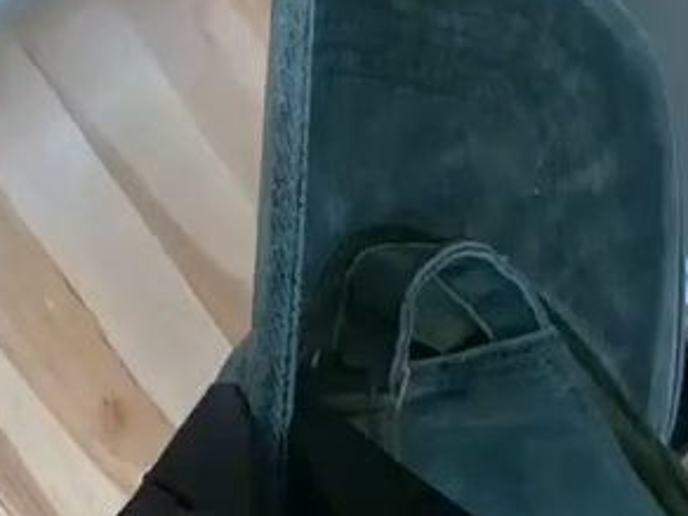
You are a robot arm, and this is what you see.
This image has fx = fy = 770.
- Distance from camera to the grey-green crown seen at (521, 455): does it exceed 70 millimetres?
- Yep.
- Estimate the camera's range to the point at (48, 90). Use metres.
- 0.376 metres.
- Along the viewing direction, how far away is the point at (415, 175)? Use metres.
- 0.198 metres.
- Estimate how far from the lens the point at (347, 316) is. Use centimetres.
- 17.5 centimetres.
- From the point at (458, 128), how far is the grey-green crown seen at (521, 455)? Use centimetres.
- 8.3 centimetres.
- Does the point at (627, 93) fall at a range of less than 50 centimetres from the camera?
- Yep.
